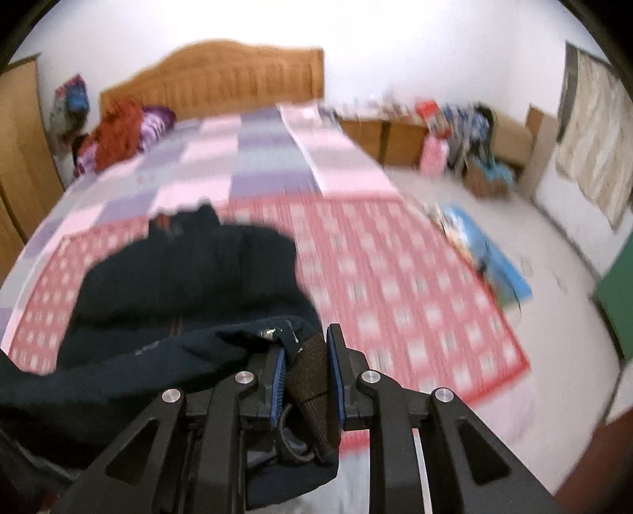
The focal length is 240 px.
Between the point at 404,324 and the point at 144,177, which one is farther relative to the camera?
the point at 144,177

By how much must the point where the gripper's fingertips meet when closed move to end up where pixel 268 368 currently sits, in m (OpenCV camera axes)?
(-0.017, 0.001, -0.045)

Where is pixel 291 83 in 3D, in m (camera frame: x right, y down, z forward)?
(-0.169, -1.504, 1.572)

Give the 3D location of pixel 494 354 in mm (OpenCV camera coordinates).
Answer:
(395, 190, 391)

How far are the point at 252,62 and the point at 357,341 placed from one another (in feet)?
6.810

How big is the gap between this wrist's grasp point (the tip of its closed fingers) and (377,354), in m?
0.316

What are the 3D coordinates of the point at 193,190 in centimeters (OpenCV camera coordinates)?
(-43.9, -28.3, 79.3)

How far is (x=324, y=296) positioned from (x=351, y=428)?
1.376ft

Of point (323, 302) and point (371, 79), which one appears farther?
point (371, 79)

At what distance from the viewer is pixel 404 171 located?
2.061m

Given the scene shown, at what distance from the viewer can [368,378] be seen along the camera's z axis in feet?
0.247

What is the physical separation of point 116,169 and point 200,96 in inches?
36.99

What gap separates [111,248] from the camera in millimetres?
573

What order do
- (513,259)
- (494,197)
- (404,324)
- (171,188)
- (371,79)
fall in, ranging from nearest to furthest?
(404,324), (171,188), (513,259), (371,79), (494,197)

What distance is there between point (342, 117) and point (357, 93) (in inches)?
17.42

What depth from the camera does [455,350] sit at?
0.407 metres

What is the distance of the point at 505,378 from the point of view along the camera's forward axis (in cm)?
34.9

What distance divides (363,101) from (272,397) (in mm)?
2323

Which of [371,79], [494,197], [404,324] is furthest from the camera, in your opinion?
[494,197]

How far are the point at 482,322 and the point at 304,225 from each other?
1.688 feet

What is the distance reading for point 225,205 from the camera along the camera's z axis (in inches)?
28.00

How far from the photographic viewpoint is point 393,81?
1.646m

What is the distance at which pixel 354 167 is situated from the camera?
0.959 metres

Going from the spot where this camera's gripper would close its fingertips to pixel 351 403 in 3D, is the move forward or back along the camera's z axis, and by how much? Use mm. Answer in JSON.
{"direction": "back", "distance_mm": 61}

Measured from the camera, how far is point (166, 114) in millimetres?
1346

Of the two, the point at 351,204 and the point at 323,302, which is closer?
the point at 323,302

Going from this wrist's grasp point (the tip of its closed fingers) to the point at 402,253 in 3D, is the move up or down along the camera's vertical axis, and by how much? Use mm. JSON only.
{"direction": "up", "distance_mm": 72}
